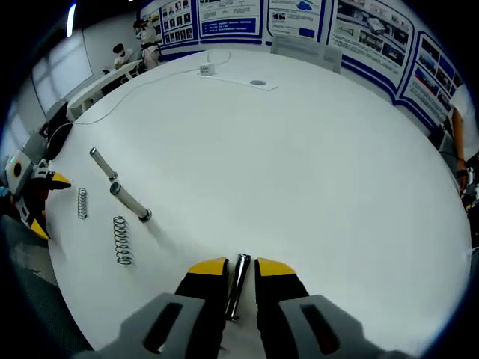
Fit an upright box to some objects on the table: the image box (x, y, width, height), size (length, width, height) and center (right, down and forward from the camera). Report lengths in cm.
1. silver metal cylinder: [110, 182, 42, 40]; [1.3, 1.0, 5.7]; [-9.9, 2.3, 12.2] cm

